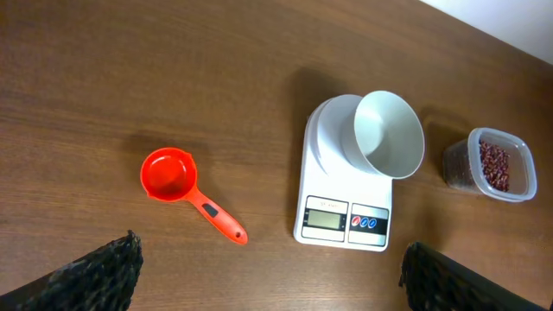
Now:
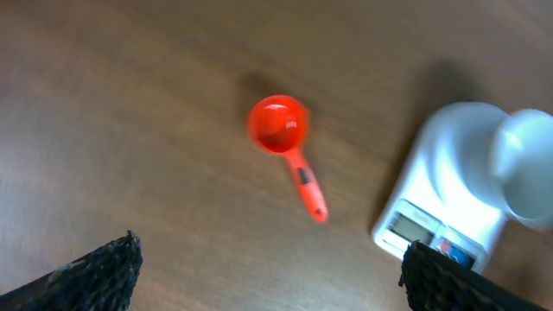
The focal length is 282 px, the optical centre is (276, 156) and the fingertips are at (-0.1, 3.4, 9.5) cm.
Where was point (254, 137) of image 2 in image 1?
[150, 193]
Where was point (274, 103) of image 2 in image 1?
[159, 156]
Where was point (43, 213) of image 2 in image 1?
out of view
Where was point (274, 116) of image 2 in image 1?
[163, 167]
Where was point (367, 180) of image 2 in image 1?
[273, 190]
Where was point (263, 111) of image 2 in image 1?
[152, 167]
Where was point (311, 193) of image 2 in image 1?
[224, 222]
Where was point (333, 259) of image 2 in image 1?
[267, 271]
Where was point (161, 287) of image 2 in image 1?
out of view
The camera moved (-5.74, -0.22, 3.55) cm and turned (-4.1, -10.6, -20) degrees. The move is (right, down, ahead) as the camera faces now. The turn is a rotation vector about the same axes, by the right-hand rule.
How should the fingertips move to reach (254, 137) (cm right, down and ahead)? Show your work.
Same point in image 1: (150, 193)
Lens distortion: small
Without the rotation = (150, 193) rotated by (4.1, 10.6, 20) degrees = (206, 138)
Disparity in x = 206 - 254 = -48 px
Pixels from centre = 206 - 276 = -70 px
Depth = (focal length × move right - pixels from centre × move ahead) / disparity = (282 × (-5.74) - (-70) × 3.55) / (-48) = (-1618.68 - (-248.5)) / (-48) = -1370.18 / (-48) = 28.5 cm
Right of the camera = (x - centre x) × depth / focal length = (254 - 276) × 28.5 / 282 = -2.2 cm
Down from the camera = (y - centre y) × depth / focal length = (137 - 156) × 28.5 / 282 = -1.9 cm
From the fingertips = (right, down, depth) - fingertips = (-2.2, -1.9, 28.5) - (-0.1, 3.4, 9.5) = (-2.1, -5.3, 19.0) cm
Between the fingers? no
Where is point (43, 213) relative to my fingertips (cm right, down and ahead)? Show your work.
Same point in image 1: out of view, so can't triangulate
Depth by eye ≈ 25.3 cm
Right of the camera ≈ -21.3 cm
Down from the camera ≈ 5.3 cm
From the fingertips = (right, down, depth) - fingertips = (-21.3, 5.3, 25.3) - (-0.1, 3.4, 9.5) = (-21.2, 1.9, 15.8) cm
Between the fingers? no
